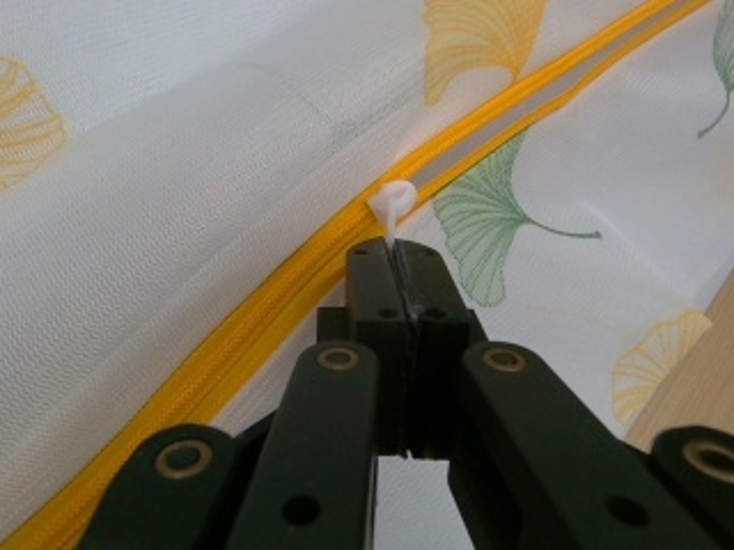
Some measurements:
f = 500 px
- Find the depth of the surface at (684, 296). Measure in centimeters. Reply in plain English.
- The estimated depth of the surface at (684, 296) from the camera is 19.1 centimeters.
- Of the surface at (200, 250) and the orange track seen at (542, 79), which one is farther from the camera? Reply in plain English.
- Between the orange track seen at (542, 79) and the surface at (200, 250), the object deeper in the scene is the orange track seen at (542, 79).
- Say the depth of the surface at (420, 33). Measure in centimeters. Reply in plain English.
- Along the camera's viewing axis, the surface at (420, 33) is 14.9 centimeters out.
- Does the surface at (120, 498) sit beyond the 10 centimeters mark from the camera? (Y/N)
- N
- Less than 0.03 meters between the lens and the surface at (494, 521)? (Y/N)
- N
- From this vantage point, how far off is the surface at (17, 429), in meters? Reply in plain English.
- The surface at (17, 429) appears at a camera distance of 0.082 meters.
